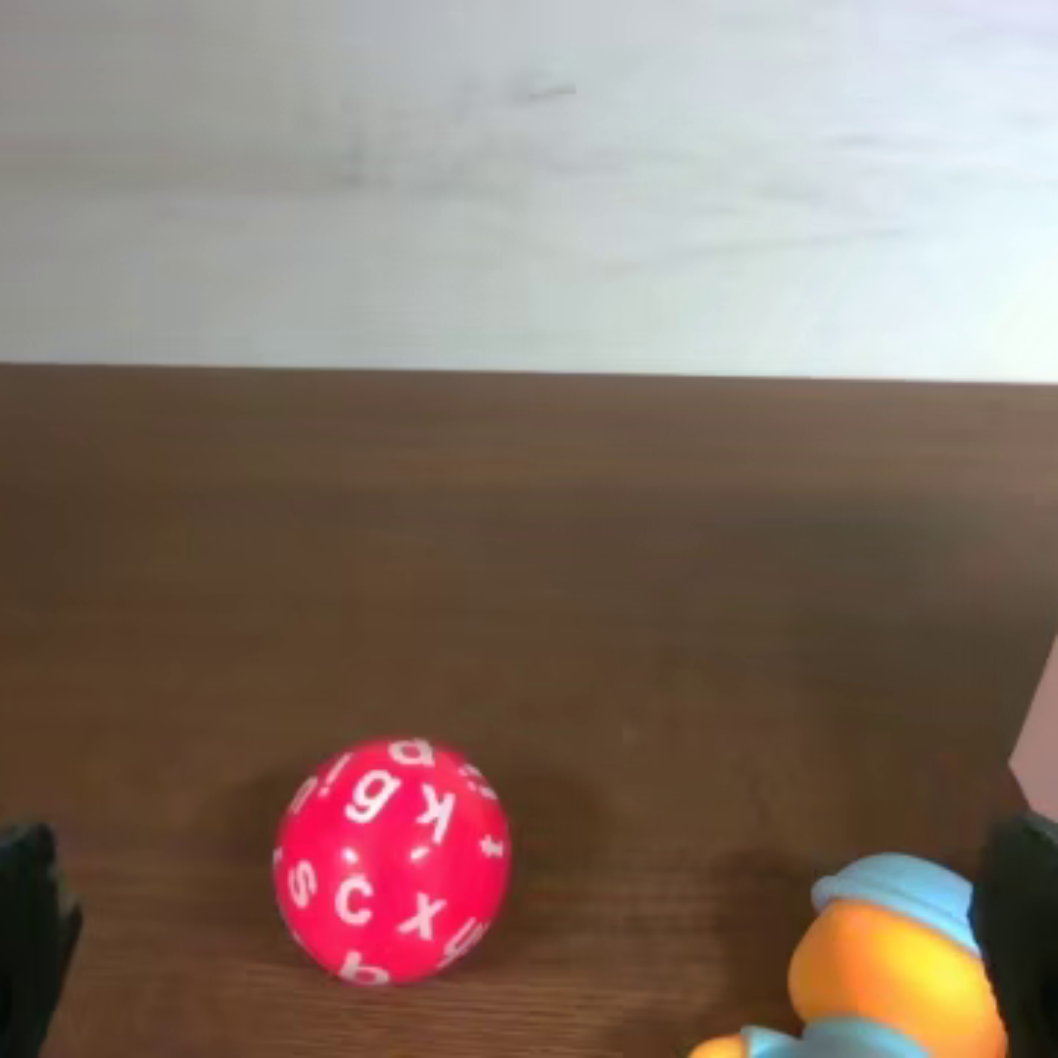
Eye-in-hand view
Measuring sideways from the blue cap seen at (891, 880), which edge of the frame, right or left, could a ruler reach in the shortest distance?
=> right
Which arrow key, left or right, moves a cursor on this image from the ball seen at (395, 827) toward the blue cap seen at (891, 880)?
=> right
